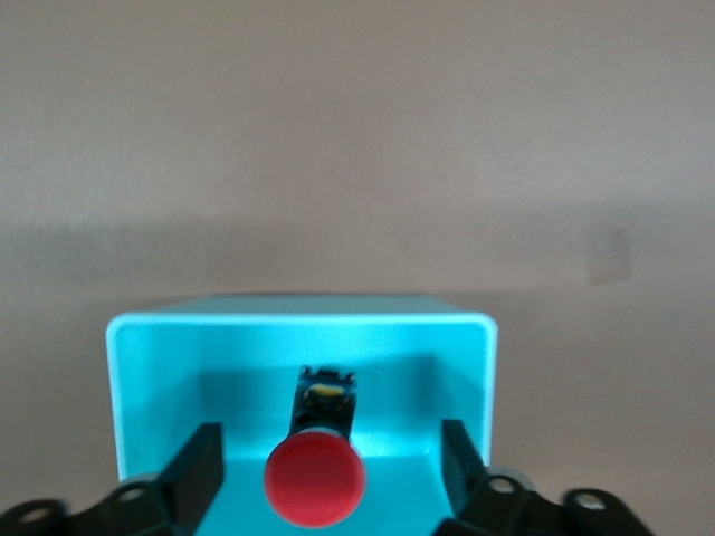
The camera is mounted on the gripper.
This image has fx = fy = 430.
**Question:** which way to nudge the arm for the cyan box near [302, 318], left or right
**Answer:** Left, judging by the image.

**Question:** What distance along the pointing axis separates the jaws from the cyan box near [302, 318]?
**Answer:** 0.008 m or so.

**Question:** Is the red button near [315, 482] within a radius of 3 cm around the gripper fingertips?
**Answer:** Yep.

